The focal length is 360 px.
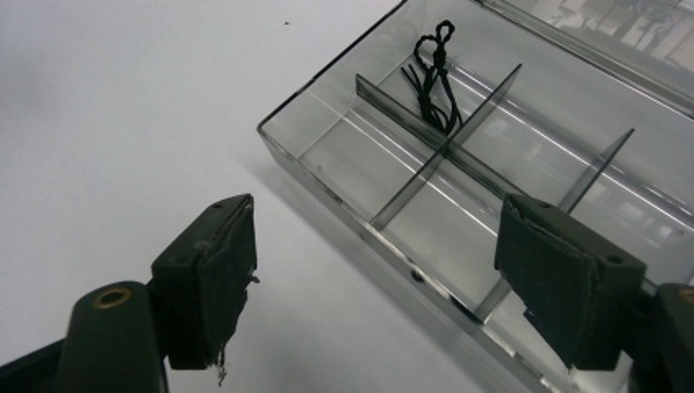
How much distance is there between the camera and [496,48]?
20.3 cm

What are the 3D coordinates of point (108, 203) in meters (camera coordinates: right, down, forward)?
(-0.134, 0.004, 0.199)

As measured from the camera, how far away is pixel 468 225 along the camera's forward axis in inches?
7.09

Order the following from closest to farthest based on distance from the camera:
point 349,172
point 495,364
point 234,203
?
point 234,203 < point 495,364 < point 349,172

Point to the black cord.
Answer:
(434,74)

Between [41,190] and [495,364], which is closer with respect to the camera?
[495,364]

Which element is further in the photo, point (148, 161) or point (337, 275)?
point (148, 161)

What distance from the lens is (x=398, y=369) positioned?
15.9 centimetres

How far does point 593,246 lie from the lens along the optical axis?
0.070 m

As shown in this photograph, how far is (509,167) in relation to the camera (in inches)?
7.46

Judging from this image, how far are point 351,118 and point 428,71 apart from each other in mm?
55

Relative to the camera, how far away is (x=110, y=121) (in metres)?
0.220

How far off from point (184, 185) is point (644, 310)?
201mm

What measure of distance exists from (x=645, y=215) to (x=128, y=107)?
0.976ft

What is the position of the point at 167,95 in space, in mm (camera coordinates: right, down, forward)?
(-113, -64, 224)

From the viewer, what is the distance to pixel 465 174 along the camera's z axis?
189mm

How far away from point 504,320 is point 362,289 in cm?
6.7

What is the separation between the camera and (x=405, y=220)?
183 millimetres
